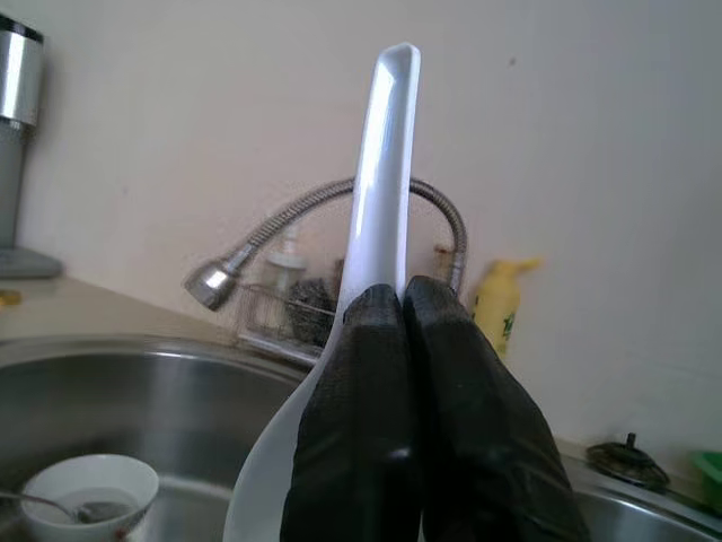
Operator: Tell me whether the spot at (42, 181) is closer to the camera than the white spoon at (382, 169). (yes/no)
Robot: no
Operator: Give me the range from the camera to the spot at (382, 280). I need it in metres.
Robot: 0.111 metres
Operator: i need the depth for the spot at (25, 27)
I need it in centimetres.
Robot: 74.0 centimetres
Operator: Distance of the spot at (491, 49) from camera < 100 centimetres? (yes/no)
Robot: yes
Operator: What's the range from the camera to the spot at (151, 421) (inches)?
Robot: 20.9 inches
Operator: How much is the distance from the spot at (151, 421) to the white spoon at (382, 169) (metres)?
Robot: 0.520 metres
